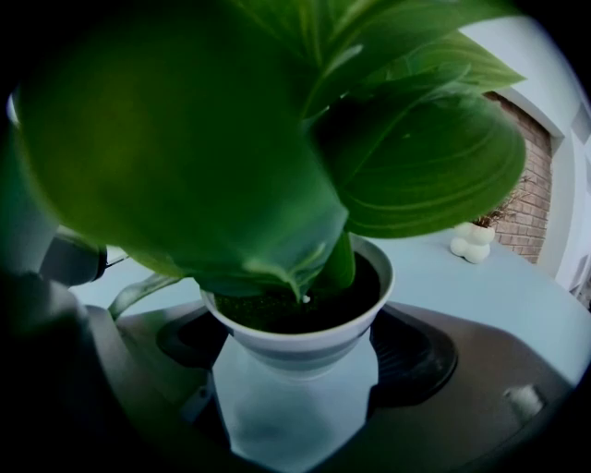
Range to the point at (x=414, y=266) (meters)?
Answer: 0.208
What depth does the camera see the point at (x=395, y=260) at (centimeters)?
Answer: 23.5
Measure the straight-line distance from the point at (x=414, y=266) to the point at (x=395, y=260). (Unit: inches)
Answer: 1.5
